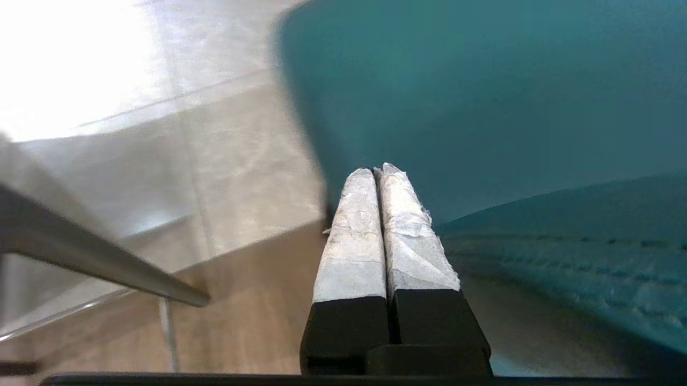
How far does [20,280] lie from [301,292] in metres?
0.73

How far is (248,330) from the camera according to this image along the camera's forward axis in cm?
80.8

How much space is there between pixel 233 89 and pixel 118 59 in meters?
0.50

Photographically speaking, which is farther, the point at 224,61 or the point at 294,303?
the point at 224,61

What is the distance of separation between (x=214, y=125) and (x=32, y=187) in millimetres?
558

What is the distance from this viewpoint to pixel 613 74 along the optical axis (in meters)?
0.28

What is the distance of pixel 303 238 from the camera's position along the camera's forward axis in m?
0.91

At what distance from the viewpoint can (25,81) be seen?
1.24m

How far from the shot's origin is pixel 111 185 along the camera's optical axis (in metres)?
1.01

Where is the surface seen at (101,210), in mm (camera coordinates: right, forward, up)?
(-684, 974, -40)

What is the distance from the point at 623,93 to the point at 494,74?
0.10 metres

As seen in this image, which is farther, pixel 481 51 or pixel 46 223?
pixel 46 223

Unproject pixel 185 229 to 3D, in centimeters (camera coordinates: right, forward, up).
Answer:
(-42.7, 93.5, -8.9)

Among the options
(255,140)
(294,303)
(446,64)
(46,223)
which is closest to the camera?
(446,64)

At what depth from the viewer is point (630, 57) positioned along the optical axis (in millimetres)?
288

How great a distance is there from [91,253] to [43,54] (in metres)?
1.33

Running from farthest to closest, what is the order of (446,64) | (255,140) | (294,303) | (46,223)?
(255,140), (294,303), (46,223), (446,64)

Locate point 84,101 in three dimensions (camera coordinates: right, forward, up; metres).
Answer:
(-0.893, 1.183, 0.330)

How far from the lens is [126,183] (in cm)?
101.3

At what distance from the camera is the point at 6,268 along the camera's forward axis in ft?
2.94

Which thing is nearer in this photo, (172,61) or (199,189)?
(199,189)

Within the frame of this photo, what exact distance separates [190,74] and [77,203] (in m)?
0.56

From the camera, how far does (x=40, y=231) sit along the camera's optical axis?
0.38m
